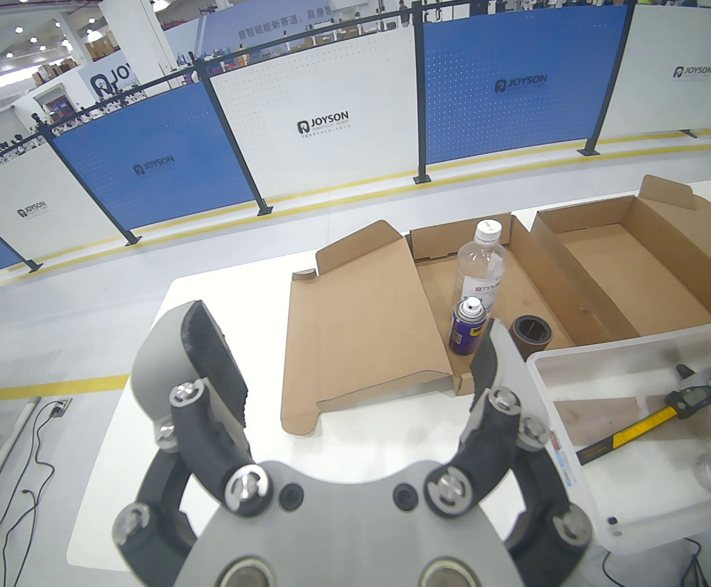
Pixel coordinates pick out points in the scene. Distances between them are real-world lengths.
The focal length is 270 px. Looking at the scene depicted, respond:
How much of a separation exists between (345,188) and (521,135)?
1.542 m

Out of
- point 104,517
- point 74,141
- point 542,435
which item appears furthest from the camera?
point 74,141

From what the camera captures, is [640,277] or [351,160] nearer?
[640,277]

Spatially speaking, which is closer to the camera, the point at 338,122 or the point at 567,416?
the point at 567,416

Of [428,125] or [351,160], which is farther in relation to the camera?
[351,160]

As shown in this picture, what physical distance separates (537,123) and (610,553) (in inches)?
112.04

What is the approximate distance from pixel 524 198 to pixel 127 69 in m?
3.173

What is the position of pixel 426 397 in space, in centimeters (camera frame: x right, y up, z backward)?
(10.7, -15.7, -40.4)

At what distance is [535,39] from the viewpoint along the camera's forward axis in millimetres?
1799

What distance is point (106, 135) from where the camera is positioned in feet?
6.780

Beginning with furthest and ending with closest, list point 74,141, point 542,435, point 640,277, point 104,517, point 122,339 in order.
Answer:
point 74,141, point 122,339, point 640,277, point 104,517, point 542,435

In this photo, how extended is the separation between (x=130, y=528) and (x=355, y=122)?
2.540m

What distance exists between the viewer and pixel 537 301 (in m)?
0.480

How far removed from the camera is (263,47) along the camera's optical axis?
5.976 feet

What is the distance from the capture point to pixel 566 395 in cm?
37.2

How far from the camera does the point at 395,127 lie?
2.211 meters

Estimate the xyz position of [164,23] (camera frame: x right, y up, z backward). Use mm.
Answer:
(-1439, 2052, -1902)

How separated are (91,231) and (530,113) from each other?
14.283 ft

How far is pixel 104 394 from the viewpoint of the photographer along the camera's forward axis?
56.78 inches

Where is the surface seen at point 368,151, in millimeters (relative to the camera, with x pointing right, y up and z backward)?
(114, 1206, -2342)

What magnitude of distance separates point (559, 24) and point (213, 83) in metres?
2.429

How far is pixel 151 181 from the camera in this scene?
7.805 ft

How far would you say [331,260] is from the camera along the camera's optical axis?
23.28 inches
